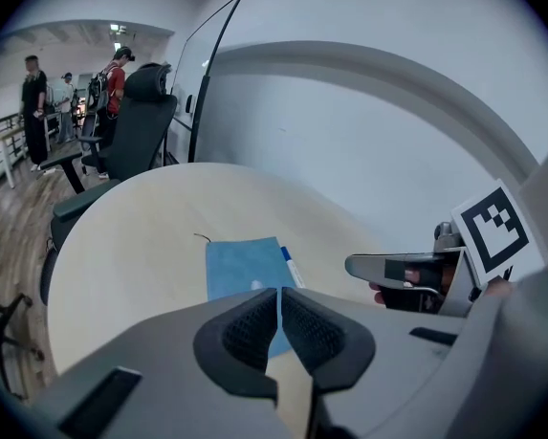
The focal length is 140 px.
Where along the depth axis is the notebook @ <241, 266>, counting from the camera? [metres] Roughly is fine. 0.27 m.
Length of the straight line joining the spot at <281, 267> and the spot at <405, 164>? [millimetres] Around 769 mm, point to point.
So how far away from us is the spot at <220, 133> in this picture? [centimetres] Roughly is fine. 132 cm from the camera.
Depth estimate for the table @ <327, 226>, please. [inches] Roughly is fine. Maybe 21 in.
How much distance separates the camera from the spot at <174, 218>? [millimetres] Estimated at 315 mm.
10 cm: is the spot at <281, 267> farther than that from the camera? Yes
